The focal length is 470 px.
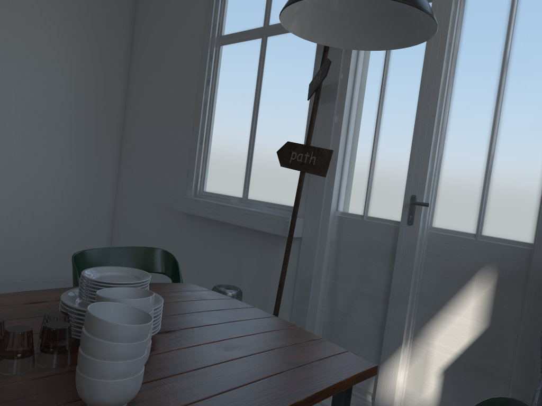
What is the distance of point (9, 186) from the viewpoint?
460 centimetres

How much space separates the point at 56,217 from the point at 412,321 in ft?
12.6

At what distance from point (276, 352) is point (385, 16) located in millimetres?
1569

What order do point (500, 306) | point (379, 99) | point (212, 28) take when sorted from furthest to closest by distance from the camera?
point (212, 28), point (379, 99), point (500, 306)

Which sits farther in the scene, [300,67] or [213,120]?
[213,120]

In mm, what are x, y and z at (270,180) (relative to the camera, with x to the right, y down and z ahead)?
(-6, -245, 3646)

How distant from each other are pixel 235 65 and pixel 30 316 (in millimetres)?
3004

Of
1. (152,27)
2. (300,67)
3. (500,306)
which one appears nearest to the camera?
(500,306)

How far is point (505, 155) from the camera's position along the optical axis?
2412 mm

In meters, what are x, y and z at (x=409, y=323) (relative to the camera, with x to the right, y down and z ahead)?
(0.80, 0.65, 2.70)

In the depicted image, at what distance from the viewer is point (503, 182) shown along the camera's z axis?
2411 mm

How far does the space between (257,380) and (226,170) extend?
2929mm

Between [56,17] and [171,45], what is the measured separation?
120cm

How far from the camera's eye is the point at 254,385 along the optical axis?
3.98 feet

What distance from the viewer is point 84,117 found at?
500 cm

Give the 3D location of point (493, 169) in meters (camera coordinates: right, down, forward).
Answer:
(1.16, -0.22, 2.45)

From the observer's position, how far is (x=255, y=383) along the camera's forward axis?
123 centimetres

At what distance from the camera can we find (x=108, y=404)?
974 mm

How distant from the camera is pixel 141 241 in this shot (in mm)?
4900

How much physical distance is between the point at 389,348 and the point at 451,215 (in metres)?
0.85

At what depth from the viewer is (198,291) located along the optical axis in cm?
211

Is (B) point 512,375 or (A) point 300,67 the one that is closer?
(B) point 512,375

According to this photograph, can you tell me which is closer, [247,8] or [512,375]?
[512,375]
